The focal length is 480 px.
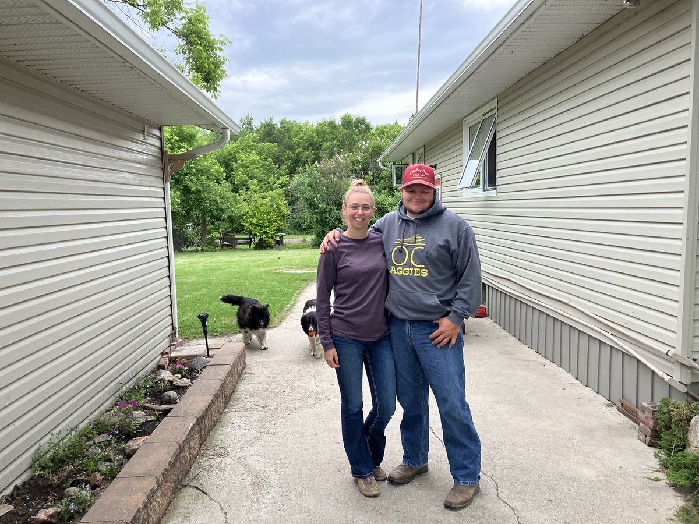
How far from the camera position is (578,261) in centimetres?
481

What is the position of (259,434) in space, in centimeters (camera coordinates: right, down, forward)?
(-71, 136, 380)

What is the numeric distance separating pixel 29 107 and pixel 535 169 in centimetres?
514

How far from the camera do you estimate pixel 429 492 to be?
2.89 meters

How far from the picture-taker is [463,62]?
18.8 ft

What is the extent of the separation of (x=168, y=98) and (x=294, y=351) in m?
3.41

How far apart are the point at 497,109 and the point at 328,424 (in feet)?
17.7

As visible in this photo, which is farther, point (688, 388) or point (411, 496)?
point (688, 388)

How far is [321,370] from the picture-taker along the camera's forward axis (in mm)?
5457

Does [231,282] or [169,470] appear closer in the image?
[169,470]

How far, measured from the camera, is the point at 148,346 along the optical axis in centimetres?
530

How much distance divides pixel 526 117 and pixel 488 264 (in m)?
2.64

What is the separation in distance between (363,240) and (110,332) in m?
2.83

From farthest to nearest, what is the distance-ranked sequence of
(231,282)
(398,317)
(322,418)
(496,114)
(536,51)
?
1. (231,282)
2. (496,114)
3. (536,51)
4. (322,418)
5. (398,317)

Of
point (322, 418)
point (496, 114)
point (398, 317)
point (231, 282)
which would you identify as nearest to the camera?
point (398, 317)

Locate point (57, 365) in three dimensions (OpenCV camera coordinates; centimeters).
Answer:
(-208, 74, 344)

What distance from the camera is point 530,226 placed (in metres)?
6.05

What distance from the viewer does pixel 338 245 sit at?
2.74 meters

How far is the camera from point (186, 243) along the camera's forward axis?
3033 cm

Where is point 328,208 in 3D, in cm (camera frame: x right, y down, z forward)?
(-118, -296, 2672)

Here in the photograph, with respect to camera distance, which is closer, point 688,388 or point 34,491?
point 34,491

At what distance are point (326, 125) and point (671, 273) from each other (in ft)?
180

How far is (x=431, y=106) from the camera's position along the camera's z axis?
759 centimetres
